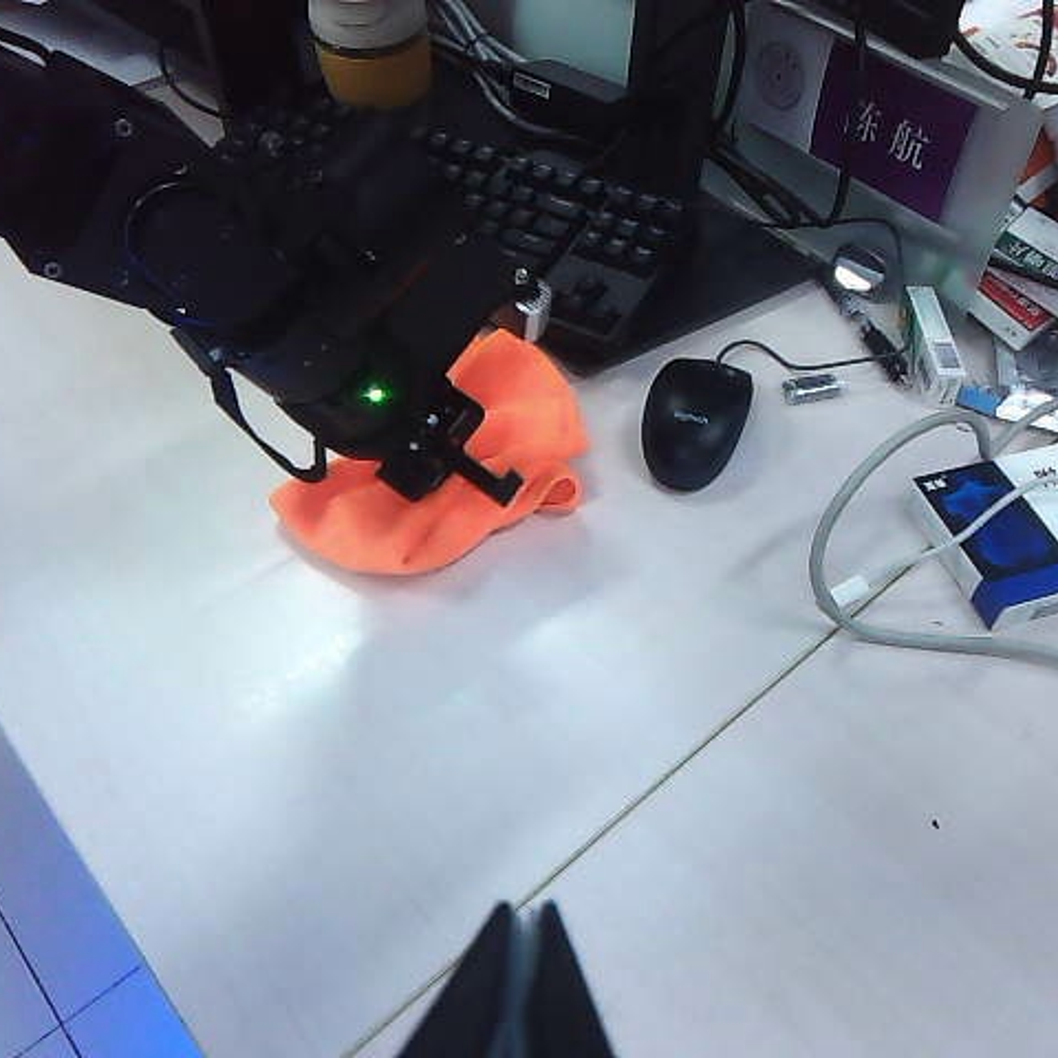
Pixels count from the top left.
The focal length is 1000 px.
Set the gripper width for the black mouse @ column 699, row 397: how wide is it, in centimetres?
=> 5.9 centimetres
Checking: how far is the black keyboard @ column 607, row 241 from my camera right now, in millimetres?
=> 667 millimetres
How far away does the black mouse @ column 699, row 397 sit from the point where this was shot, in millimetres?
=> 598 millimetres
